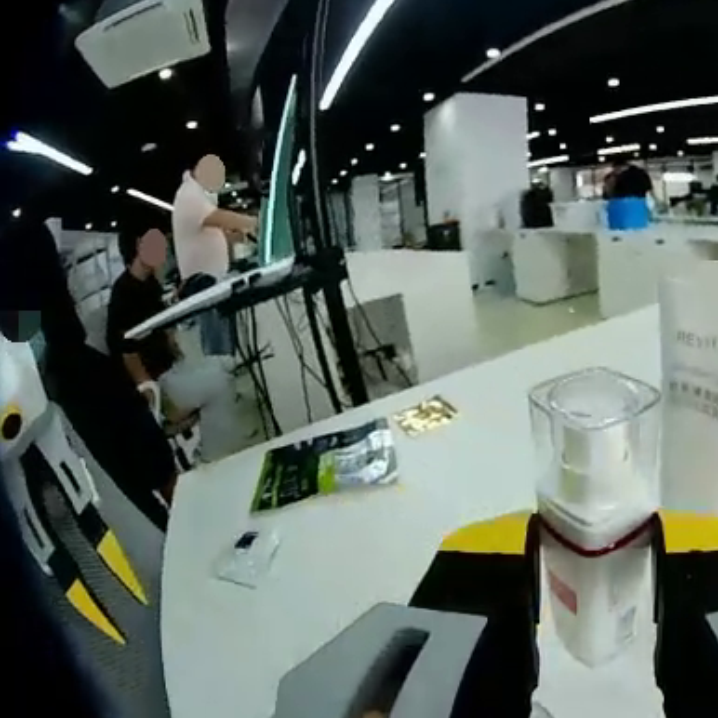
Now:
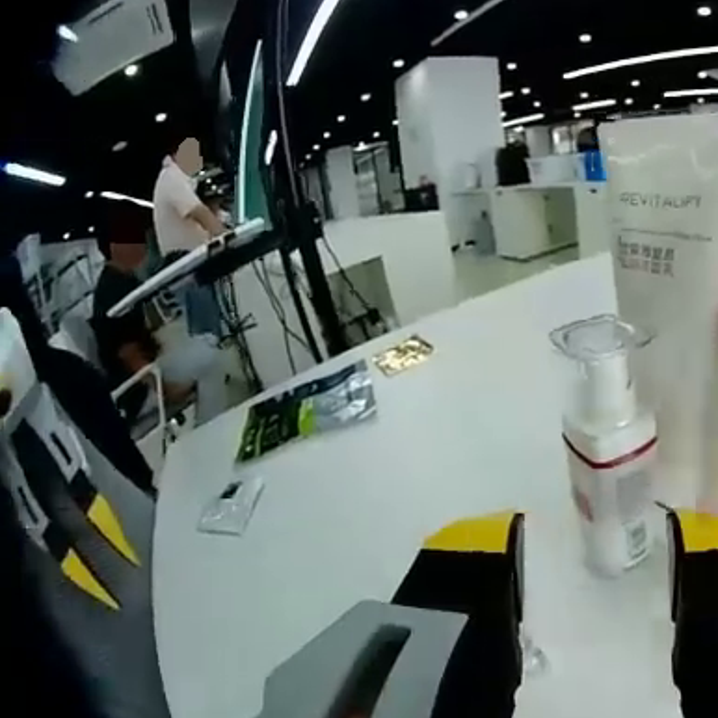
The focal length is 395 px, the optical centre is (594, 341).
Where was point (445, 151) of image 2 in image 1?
[470, 189]
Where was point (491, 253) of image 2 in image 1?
[511, 295]
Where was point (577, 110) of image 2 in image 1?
[602, 154]
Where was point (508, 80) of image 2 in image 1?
[536, 121]
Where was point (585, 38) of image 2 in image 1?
[613, 82]
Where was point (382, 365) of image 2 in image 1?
[404, 425]
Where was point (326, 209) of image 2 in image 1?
[348, 236]
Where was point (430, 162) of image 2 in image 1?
[455, 199]
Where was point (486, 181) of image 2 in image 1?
[509, 222]
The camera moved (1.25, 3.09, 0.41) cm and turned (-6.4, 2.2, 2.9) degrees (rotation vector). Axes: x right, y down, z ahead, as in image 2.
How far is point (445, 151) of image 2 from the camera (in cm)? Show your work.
Same point in image 1: (470, 189)
Lens distortion: too large to triangulate
Estimated depth ~ 379.0 cm
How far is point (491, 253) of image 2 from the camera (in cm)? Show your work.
Same point in image 1: (511, 295)
Lens distortion: small
Without the rotation = (511, 295) rotated by (6.4, -2.2, -2.9) degrees = (490, 254)
Parallax in x = 490 - 491 = -1 px, too small to triangulate
Estimated depth ~ 400.6 cm
